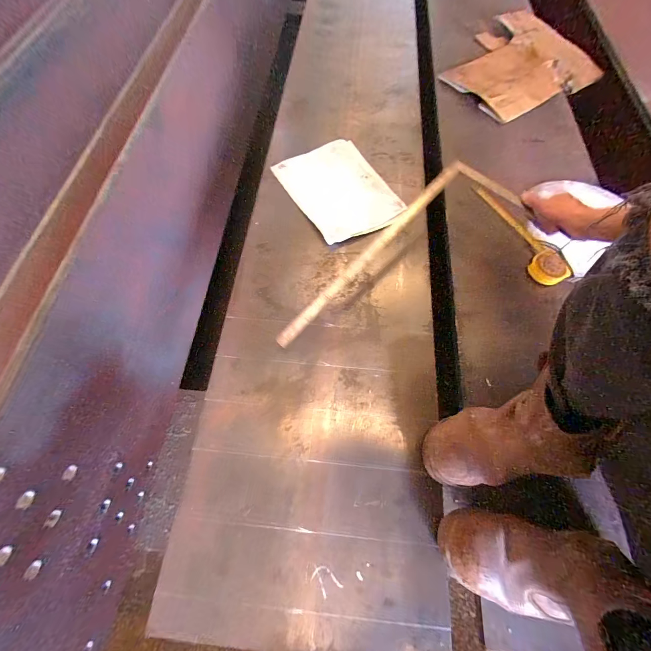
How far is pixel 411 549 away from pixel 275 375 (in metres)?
0.332

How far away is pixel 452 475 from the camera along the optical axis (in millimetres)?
422

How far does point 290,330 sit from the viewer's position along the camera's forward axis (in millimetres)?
524

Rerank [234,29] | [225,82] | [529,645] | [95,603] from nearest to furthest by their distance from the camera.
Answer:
[529,645], [95,603], [234,29], [225,82]

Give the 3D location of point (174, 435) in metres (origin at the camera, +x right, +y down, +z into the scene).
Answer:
(-0.432, 0.314, 0.846)

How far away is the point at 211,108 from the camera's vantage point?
963 millimetres

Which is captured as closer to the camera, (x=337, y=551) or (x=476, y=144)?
(x=337, y=551)

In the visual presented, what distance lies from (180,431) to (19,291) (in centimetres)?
52.9

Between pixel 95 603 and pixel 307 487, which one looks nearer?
pixel 307 487

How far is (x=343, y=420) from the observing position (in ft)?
1.638

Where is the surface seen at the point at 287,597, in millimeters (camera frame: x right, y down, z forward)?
(-52, 372, 405)

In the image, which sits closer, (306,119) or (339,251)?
(339,251)

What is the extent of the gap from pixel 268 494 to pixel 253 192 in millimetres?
871

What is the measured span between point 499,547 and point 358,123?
3.183 ft

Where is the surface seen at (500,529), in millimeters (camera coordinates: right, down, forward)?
(232, 270, 393)

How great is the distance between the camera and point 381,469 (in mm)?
469

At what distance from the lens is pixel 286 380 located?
52.8cm

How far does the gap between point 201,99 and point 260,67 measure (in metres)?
0.319

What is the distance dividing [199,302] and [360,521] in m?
0.806

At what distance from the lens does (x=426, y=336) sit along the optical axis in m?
0.560

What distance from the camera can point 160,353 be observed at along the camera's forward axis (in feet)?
2.963

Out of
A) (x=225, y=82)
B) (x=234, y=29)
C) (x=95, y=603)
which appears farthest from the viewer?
(x=225, y=82)

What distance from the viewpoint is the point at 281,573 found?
16.38 inches
